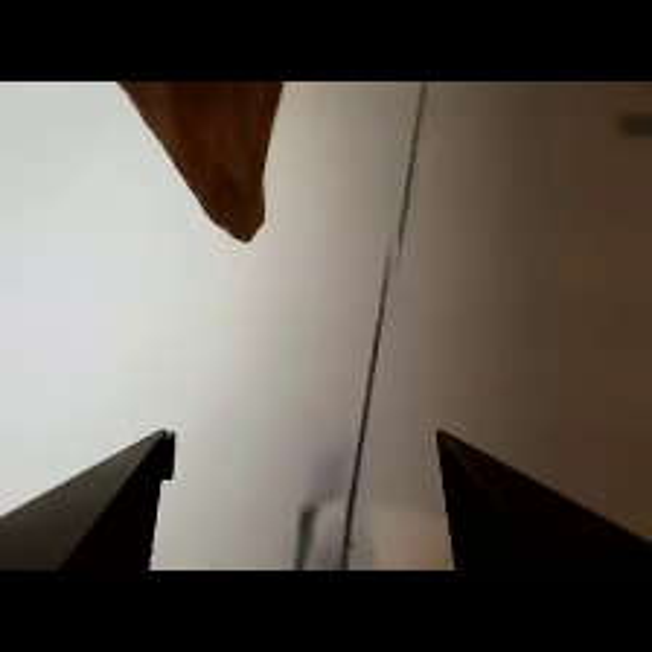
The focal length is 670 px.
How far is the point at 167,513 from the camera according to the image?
27.8 centimetres

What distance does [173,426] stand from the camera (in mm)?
275

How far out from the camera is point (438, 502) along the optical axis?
0.323 meters

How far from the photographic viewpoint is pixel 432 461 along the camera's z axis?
32.0 cm

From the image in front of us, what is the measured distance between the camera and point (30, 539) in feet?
0.356

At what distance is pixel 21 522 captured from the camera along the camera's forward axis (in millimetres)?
115

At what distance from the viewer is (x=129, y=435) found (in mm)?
270

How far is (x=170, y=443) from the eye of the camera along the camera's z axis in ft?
0.544
